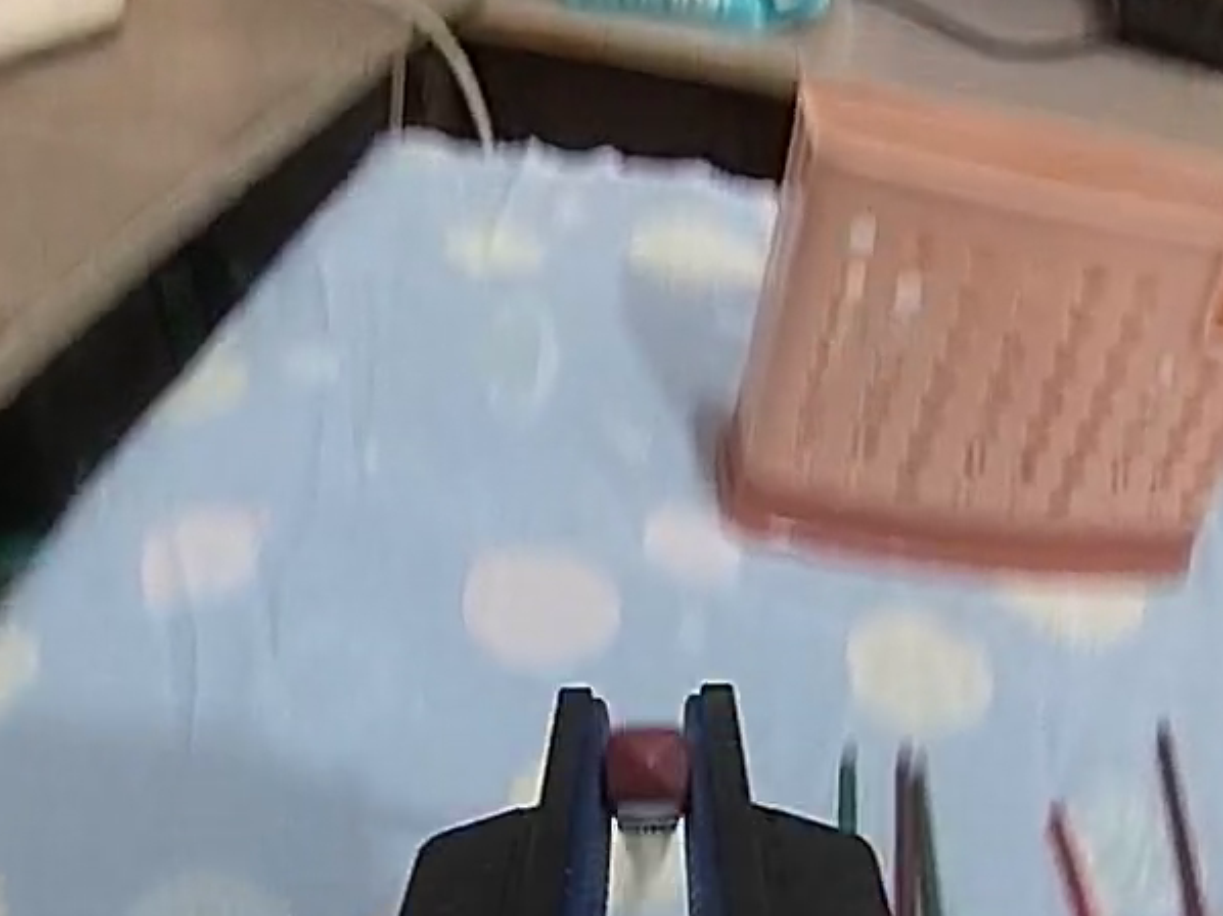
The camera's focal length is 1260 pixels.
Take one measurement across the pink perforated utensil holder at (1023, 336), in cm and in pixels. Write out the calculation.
True size ≈ 15.9 cm
Edges: (972, 568), (1056, 124)
Apparent size = √((1056 - 972)² + (568 - 124)²) = 452 px
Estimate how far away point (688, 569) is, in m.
0.417
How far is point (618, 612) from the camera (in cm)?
39.7
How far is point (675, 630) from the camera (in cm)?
39.3
